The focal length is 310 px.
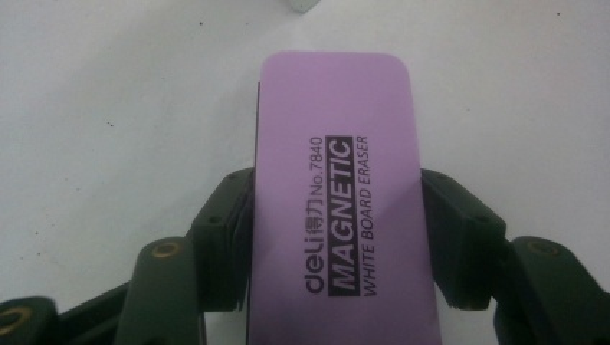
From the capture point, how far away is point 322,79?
9.6 cm

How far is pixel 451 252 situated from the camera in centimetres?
7.6

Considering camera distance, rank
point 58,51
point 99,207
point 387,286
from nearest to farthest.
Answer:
point 387,286
point 99,207
point 58,51

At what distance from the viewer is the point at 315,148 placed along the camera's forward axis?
3.51 inches

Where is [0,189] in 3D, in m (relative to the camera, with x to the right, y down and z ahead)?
(-0.117, 0.006, 0.119)

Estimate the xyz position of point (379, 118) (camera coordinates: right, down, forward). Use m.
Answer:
(0.022, -0.016, 0.093)

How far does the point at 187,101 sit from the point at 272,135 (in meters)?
0.063

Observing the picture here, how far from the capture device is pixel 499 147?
0.436 ft

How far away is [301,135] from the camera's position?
0.296 ft

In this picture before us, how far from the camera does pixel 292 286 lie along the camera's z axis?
80mm

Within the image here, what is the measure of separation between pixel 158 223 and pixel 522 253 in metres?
0.113

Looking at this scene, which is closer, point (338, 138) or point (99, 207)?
point (338, 138)

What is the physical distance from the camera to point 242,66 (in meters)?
0.139

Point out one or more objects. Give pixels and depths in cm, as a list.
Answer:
- purple whiteboard eraser (338, 178): 8.7 cm

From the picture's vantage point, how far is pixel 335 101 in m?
0.094

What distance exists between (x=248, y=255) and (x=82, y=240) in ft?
0.248

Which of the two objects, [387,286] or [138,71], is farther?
[138,71]

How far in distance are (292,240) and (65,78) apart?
0.420ft
